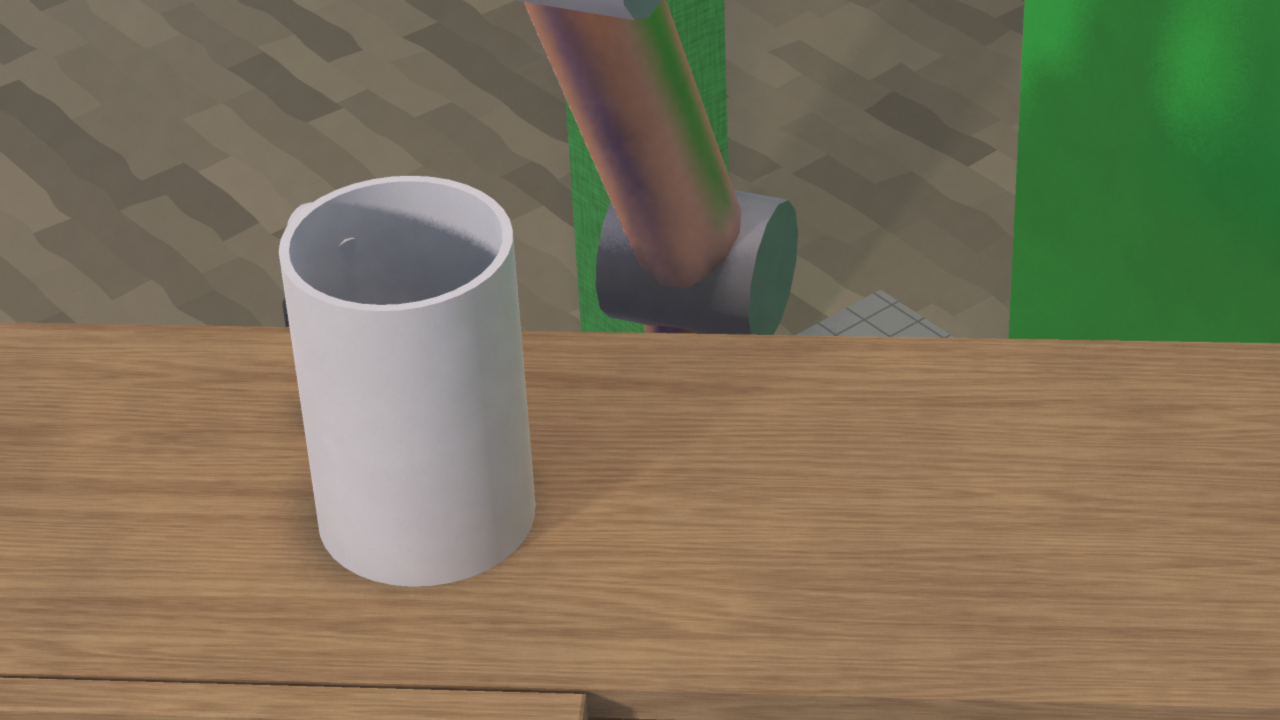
From where the picture was taken, the spot at pixel (1238,414) is about 0.94 metres away.
Along the optical axis, the spot at pixel (902,213) is offset behind the mug at pixel (411,377) by 2.01 metres.
The spot at pixel (384,254) has a depth from the camera of 0.89 metres.
The depth at the spot at pixel (727,312) is 1.12 metres.
In this image, the depth of the spot at pixel (1138,148) is roughly 1.34 metres.
The spot at pixel (1186,75) lies at roughly 1.30 metres from the camera.
